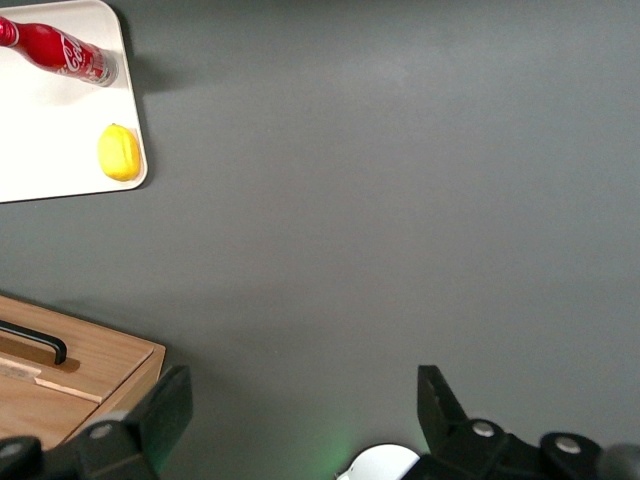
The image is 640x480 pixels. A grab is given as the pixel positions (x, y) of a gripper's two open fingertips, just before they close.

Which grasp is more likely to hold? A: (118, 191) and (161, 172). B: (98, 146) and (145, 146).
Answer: B

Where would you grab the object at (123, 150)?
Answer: [[123, 122], [126, 182]]

